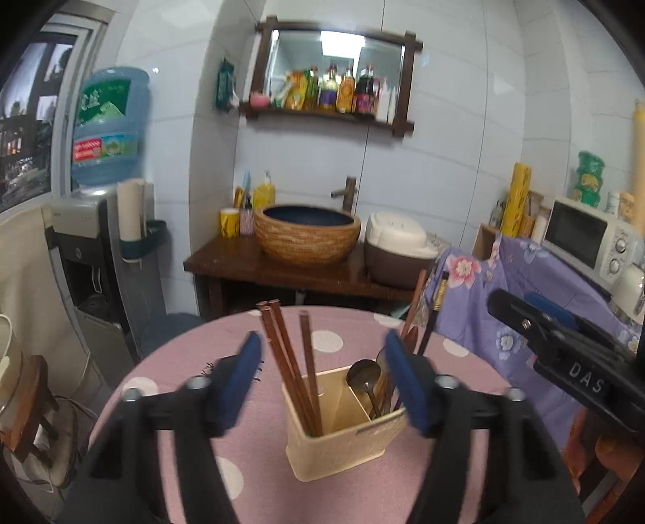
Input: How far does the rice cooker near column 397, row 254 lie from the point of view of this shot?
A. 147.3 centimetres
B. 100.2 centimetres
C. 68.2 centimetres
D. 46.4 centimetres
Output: C. 68.2 centimetres
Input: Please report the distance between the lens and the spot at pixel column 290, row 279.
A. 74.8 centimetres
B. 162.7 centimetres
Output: A. 74.8 centimetres
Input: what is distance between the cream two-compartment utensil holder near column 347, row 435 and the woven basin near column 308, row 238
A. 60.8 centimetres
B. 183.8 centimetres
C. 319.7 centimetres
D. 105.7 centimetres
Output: A. 60.8 centimetres
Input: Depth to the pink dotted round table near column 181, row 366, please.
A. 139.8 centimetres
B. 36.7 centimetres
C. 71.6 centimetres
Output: B. 36.7 centimetres
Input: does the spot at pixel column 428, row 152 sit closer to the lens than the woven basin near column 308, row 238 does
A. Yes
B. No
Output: B. No
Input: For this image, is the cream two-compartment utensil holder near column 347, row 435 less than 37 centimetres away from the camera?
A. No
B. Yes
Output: B. Yes
